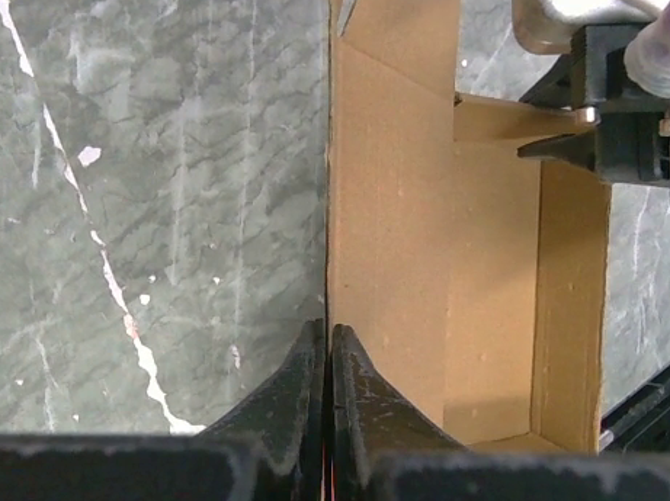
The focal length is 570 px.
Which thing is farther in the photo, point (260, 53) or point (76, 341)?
point (260, 53)

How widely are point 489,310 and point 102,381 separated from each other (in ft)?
0.66

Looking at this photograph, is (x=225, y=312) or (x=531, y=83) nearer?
(x=225, y=312)

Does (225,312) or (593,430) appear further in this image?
(593,430)

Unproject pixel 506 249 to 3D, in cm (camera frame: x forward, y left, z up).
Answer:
(31.7, -9.6, 0.1)

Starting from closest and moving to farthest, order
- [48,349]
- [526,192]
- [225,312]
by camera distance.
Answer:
[48,349], [225,312], [526,192]

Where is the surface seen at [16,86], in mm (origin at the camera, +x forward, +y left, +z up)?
(206, 115, 60)

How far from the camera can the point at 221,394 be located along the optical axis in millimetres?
248

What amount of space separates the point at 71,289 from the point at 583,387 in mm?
254

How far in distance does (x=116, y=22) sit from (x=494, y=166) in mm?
199

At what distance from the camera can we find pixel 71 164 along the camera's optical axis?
0.22 meters

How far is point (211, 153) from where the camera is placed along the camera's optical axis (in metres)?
0.24

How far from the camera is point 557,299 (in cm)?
31.4

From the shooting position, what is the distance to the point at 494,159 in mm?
312

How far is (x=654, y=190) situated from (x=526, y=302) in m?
0.16

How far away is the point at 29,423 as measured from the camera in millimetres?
211

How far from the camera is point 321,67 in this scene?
0.27 m

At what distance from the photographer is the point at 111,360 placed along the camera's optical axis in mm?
225

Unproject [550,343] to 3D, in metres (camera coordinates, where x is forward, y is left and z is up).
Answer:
(0.317, -0.121, -0.052)

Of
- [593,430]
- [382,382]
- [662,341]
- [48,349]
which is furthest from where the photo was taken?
[662,341]

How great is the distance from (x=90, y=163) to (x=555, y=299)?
0.803 feet

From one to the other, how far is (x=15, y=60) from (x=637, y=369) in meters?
0.42

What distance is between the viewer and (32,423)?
211 mm
